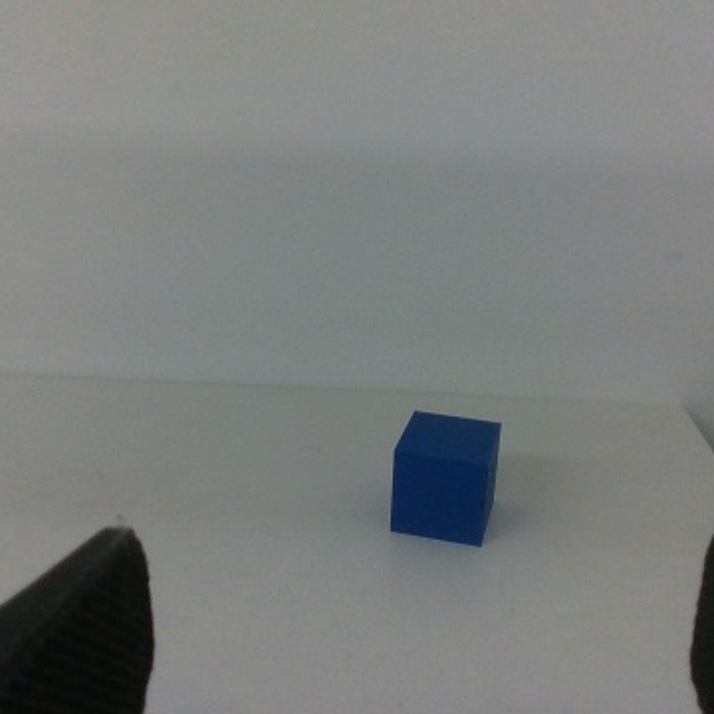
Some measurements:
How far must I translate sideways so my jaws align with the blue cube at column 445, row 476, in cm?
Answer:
right: 2.9 cm
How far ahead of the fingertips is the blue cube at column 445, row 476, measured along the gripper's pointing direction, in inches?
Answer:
roughly 12.3 in
